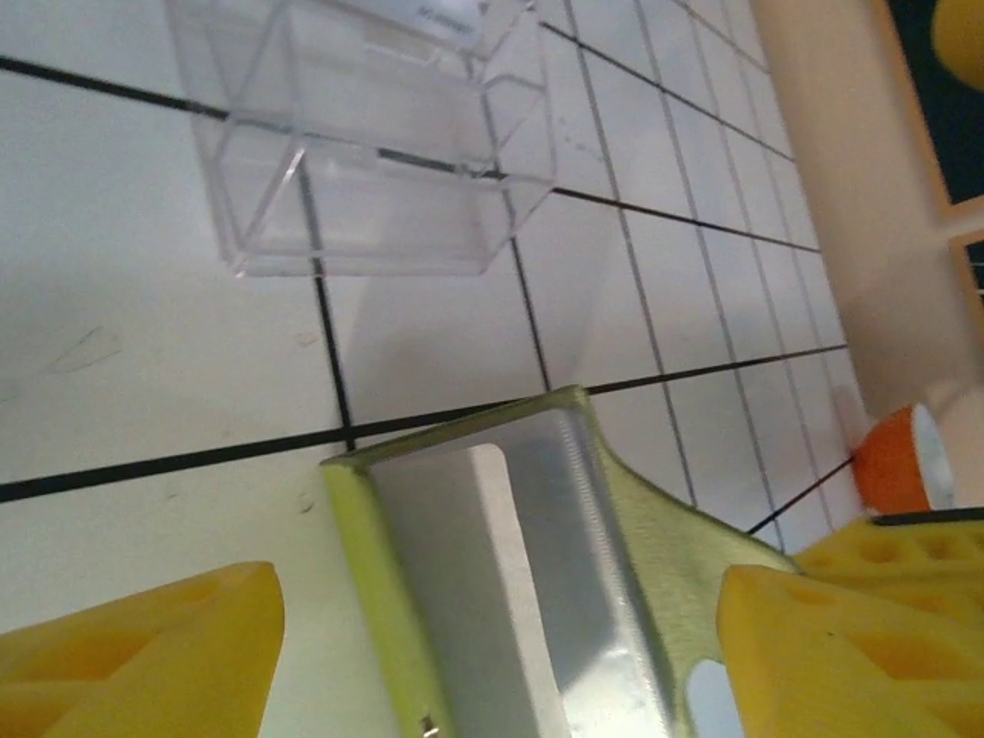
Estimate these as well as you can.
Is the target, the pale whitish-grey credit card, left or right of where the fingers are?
Left.
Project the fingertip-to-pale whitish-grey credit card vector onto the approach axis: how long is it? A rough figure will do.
17 cm.
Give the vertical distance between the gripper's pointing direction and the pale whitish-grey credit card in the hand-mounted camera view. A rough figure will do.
9 cm up.
